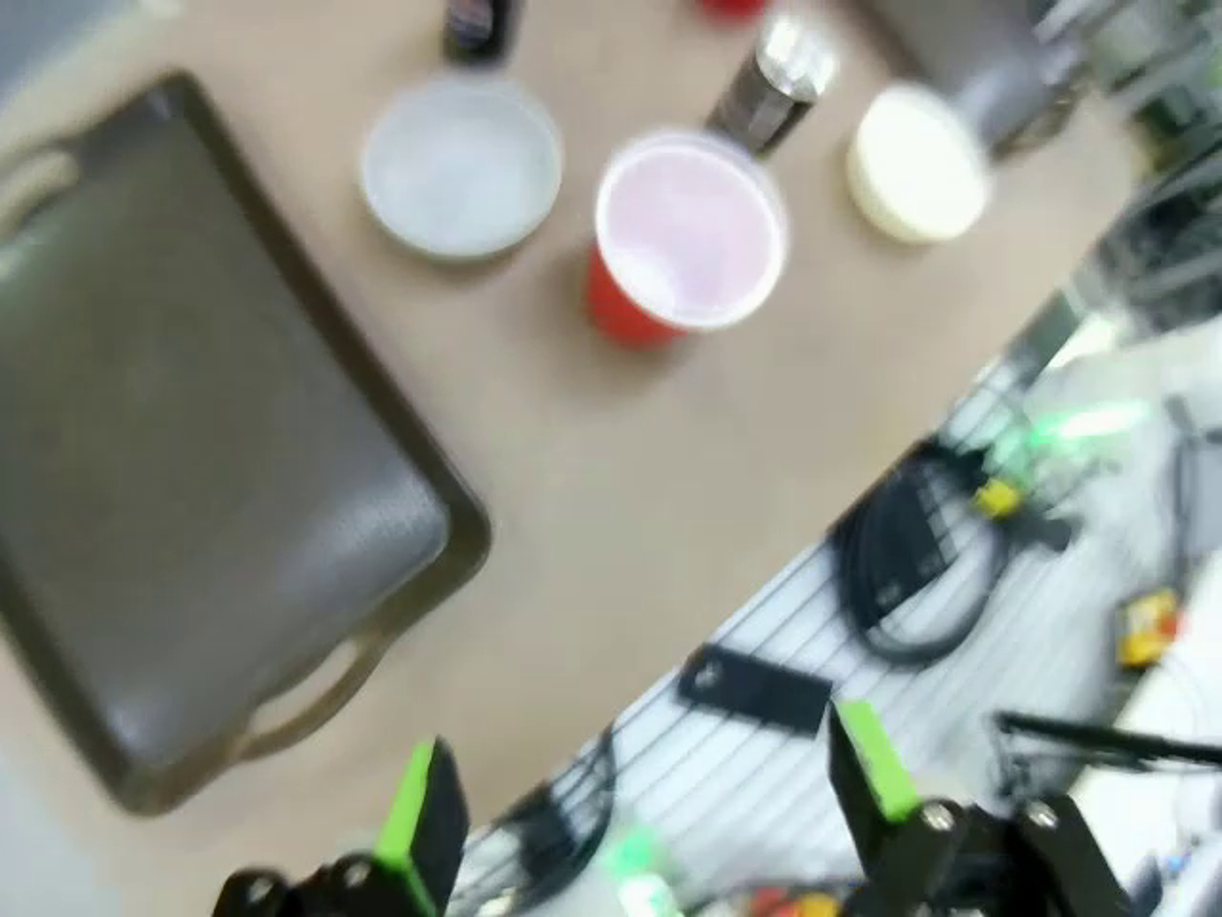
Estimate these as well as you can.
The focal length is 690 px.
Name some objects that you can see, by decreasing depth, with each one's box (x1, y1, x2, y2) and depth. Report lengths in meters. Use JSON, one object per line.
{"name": "white bowl", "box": [848, 84, 993, 245], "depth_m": 0.443}
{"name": "white bowl", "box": [361, 78, 563, 260], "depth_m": 0.398}
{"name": "red object", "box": [588, 243, 685, 346], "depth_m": 0.366}
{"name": "dark metal tray", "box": [0, 75, 491, 814], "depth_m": 0.346}
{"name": "silver pepper shaker", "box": [706, 10, 838, 157], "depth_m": 0.342}
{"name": "red plastic cup", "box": [588, 132, 789, 346], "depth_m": 0.330}

